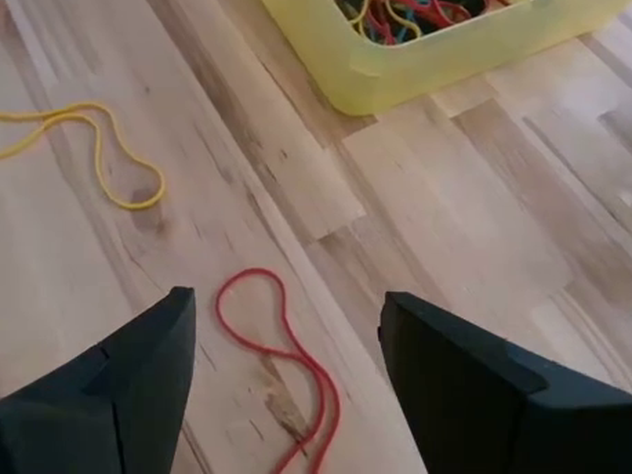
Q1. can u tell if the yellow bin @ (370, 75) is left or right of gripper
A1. I'm going with right.

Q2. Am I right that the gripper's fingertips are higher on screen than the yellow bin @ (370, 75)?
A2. No.

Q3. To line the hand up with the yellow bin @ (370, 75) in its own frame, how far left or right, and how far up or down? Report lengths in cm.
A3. It's 5cm right and 5cm up.

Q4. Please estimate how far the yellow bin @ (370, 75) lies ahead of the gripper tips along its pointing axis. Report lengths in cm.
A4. Around 15cm forward.

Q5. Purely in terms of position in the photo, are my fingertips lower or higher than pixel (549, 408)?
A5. In the photo, the fingertips appear higher than pixel (549, 408).

